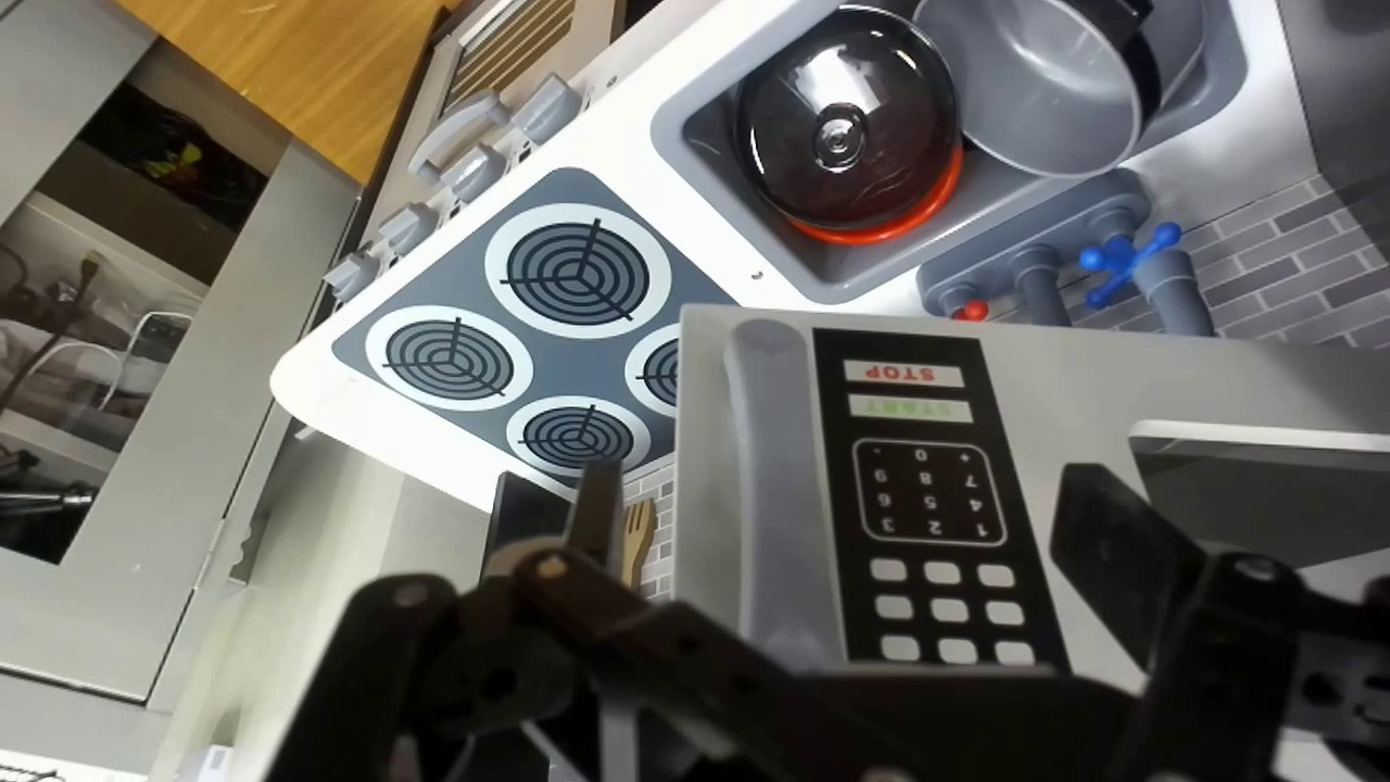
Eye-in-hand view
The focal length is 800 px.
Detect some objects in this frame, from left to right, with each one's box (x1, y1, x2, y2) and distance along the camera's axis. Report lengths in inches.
1. gray metal cabinet: [0, 0, 358, 773]; 29.5 in
2. toy stove: [332, 169, 732, 488]; 21.9 in
3. black pot lid: [734, 5, 959, 230]; 17.6 in
4. gray pot: [914, 0, 1205, 178]; 18.3 in

